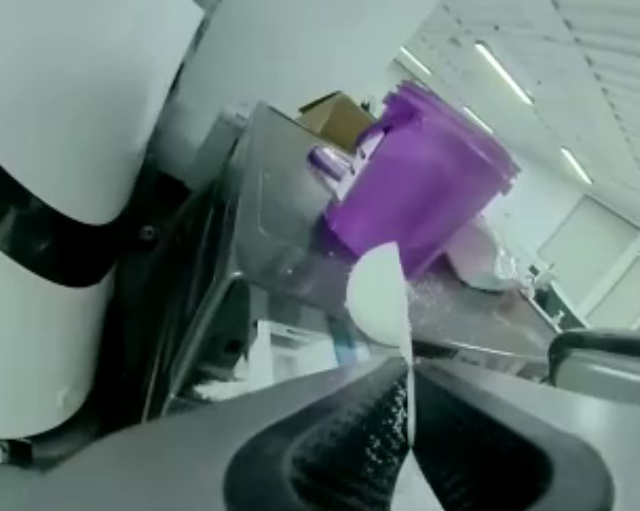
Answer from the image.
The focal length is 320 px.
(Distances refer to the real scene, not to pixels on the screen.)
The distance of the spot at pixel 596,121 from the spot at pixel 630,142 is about 46.7 cm.
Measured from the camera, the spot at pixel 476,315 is 35.5 cm away.
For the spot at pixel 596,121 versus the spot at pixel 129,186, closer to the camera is the spot at pixel 129,186.
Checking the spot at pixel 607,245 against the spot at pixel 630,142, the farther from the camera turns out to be the spot at pixel 607,245.
